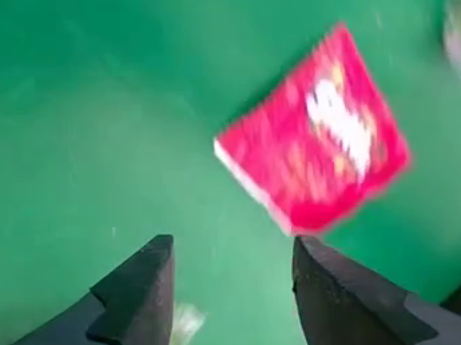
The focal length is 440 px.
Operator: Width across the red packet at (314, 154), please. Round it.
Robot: 7 cm
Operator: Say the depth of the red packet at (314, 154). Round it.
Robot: 20 cm
